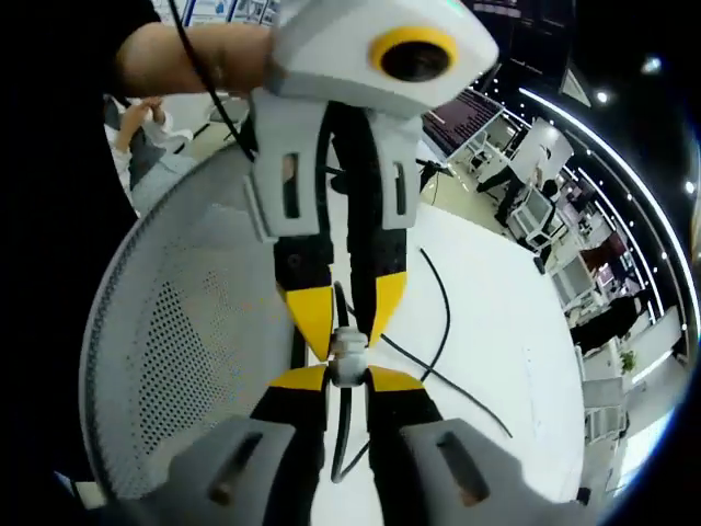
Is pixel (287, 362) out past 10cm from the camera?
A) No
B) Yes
B)
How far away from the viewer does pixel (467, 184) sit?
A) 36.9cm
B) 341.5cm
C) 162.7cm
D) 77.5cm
B)
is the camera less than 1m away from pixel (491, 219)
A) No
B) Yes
A)
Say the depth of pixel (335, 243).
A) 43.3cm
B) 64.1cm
A)
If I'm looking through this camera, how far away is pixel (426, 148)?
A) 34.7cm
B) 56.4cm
B)
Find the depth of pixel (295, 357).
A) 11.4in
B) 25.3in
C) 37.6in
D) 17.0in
A)
